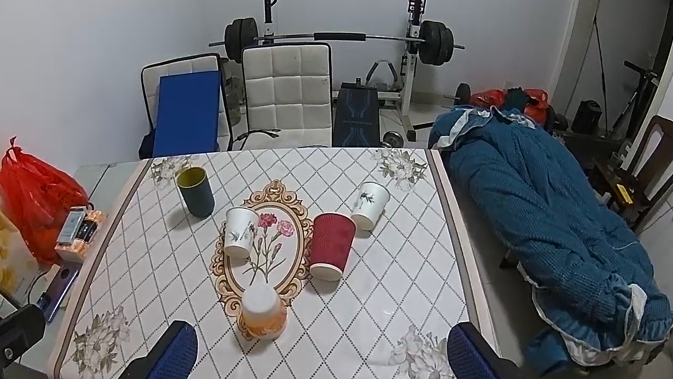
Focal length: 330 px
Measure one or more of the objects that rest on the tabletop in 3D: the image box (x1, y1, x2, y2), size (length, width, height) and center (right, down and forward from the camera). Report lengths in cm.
- orange and white cup: [241, 281, 287, 339]; [7.0, 6.5, 9.3]; [-11.9, 21.1, 50.0] cm
- red paper cup: [310, 213, 356, 281]; [11.0, 7.8, 8.0]; [-0.9, 11.7, 61.7] cm
- white paper cup: [224, 207, 259, 260]; [8.9, 6.1, 6.6]; [-19.6, 9.6, 64.3] cm

